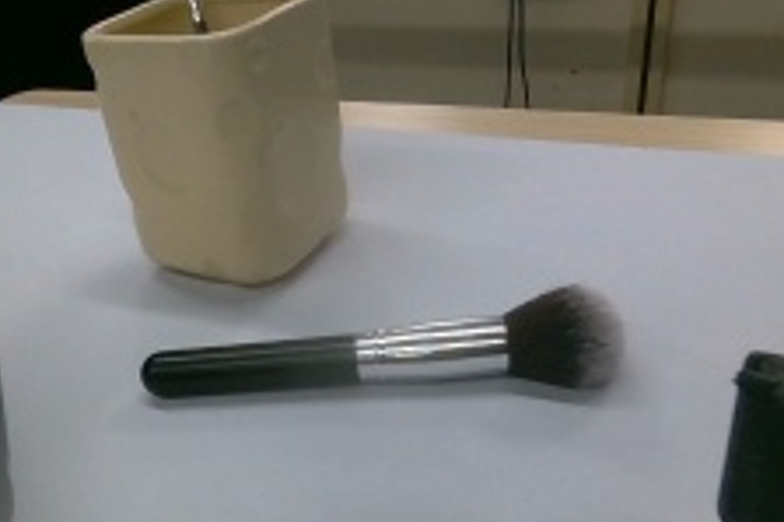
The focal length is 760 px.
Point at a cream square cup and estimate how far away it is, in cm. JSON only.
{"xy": [225, 127], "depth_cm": 28.2}
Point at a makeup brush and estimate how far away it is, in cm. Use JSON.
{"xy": [390, 352], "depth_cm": 25.7}
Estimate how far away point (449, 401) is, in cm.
25.4
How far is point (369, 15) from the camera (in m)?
1.550
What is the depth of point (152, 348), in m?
0.304
